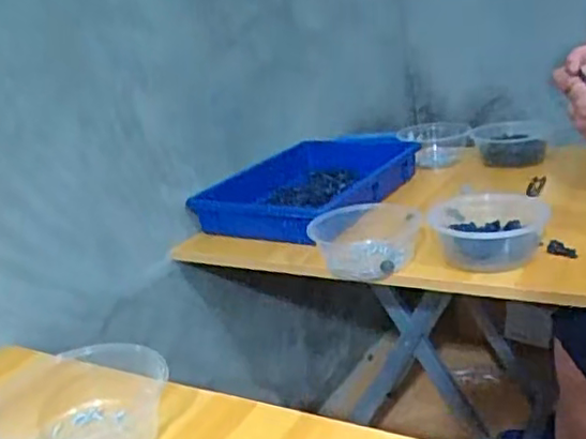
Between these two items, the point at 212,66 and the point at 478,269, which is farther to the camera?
the point at 212,66

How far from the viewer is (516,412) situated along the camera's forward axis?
43.60 inches

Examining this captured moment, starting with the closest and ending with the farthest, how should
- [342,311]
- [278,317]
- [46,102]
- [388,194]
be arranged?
[46,102], [388,194], [278,317], [342,311]

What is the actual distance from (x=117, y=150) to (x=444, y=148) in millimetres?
498

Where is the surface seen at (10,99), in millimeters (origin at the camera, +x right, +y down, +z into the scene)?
(-286, -122, 690)

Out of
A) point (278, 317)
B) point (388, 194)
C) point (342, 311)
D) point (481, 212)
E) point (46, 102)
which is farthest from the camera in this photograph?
point (342, 311)

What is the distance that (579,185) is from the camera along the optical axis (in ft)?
2.982

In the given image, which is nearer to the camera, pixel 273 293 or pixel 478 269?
pixel 478 269

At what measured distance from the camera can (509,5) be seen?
1.137 metres

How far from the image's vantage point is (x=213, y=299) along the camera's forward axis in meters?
1.009

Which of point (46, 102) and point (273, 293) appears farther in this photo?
point (273, 293)

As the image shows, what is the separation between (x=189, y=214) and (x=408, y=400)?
22.30 inches

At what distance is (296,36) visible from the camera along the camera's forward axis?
1108 millimetres

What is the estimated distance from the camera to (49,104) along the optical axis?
28.79 inches

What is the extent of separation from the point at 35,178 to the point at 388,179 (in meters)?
0.516

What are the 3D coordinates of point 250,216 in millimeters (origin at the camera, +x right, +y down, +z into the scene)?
(-58, -4, 909)

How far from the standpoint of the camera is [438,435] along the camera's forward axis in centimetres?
119.8

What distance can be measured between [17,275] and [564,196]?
0.678 metres

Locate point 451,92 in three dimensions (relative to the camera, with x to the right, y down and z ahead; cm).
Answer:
(32.6, -26.1, 137.1)

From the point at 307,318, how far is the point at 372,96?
44.9 cm

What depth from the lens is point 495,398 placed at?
1.109 meters

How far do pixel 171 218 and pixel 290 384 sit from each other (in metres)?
0.435

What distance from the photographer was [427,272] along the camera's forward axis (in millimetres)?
759
